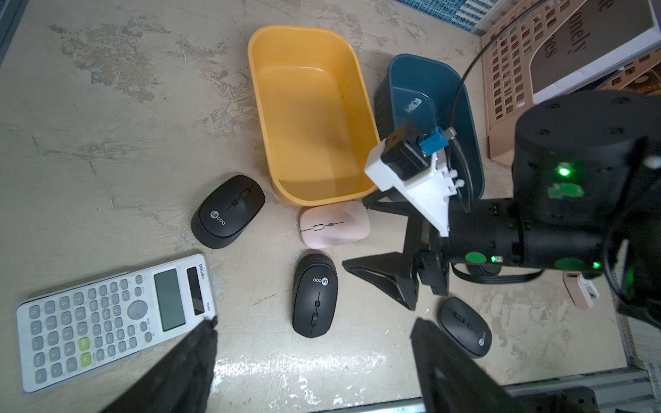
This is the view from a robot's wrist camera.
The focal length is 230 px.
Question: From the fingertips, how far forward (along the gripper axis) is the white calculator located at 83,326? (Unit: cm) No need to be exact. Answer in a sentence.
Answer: The forward distance from the fingertips along the gripper's axis to the white calculator located at 83,326 is 9 cm.

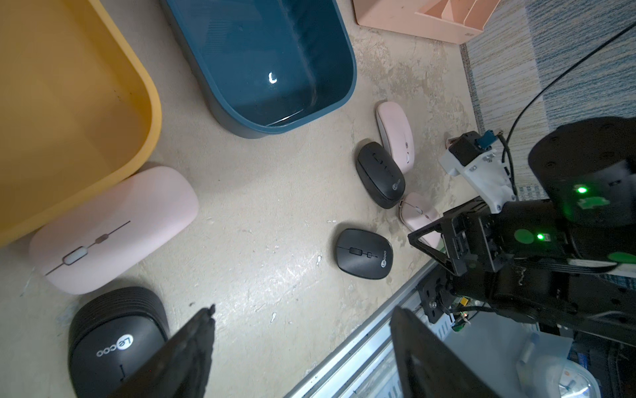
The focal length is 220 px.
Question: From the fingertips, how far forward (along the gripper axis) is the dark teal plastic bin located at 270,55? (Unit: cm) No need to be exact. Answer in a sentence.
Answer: The forward distance from the fingertips along the gripper's axis to the dark teal plastic bin located at 270,55 is 24 cm.

